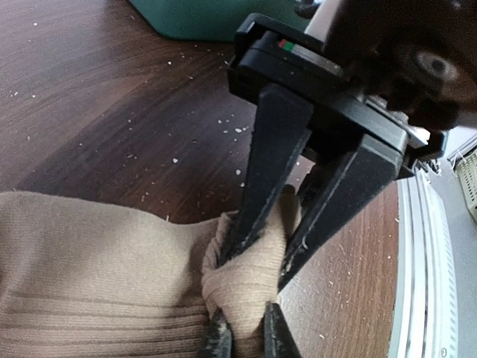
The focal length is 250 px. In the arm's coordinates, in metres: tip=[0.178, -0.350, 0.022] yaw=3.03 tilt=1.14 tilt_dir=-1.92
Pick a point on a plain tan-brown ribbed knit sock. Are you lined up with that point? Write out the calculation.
Plain tan-brown ribbed knit sock: at (101, 280)
Where the gripper would land if it went straight down: (247, 314)
Gap right in the picture: about -0.060 m
Gap up in the picture: about 0.006 m
Picture right, in the arm's axes = (cos(yaw), sin(yaw)) = (cos(3.03), sin(3.03)) = (-0.994, 0.111)
Picture up, in the arm's axes = (-sin(yaw), cos(yaw)) = (-0.111, -0.994)
Move = gap right * picture right + gap up * picture up = -0.060 * (-0.994, 0.111) + 0.006 * (-0.111, -0.994) = (0.059, -0.013) m
Target = tip + move = (0.178, -0.350) + (0.059, -0.013) = (0.237, -0.363) m
Length of the move = sqrt(0.059^2 + (-0.013)^2) = 0.060 m
Lined up (within 0.02 m)? 0.060 >= 0.02, so no
